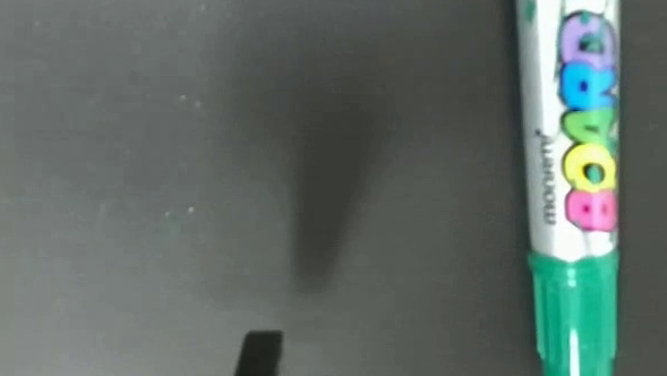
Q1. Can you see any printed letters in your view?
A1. Yes, there are printed letters in view.

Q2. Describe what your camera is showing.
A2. A white marker with a green cap lies on a dark grey surface at the right, with a blurry shadow near the middle and a small black tip at the bottom edge.

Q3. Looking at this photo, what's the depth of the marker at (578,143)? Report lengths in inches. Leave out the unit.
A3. 6.2

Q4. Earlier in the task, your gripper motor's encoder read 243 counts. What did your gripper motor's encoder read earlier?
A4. 243 counts

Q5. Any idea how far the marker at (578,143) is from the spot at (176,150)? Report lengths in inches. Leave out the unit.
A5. 3.1

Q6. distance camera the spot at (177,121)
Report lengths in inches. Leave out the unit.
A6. 6.7

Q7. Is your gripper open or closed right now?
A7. I can't tell, because only one small dark tip that may be part of the gripper is in view.

